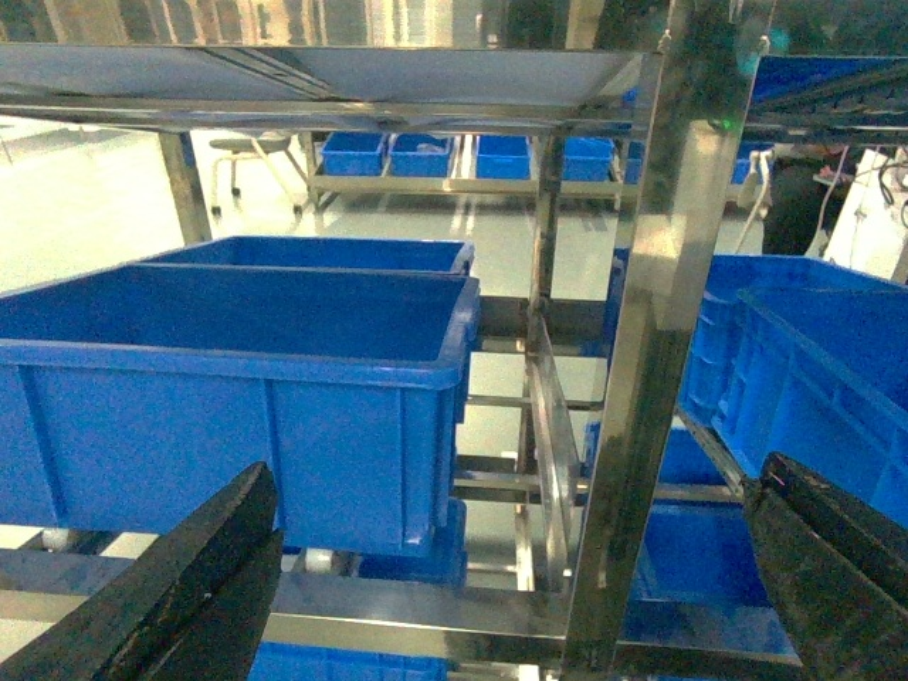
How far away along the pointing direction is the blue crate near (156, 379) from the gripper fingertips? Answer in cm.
27.8
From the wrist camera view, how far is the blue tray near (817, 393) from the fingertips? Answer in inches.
17.3
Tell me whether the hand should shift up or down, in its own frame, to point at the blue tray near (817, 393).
down
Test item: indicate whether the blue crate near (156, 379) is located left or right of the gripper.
left
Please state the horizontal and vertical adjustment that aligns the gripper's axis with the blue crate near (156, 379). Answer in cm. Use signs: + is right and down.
(-23.6, 15.9)
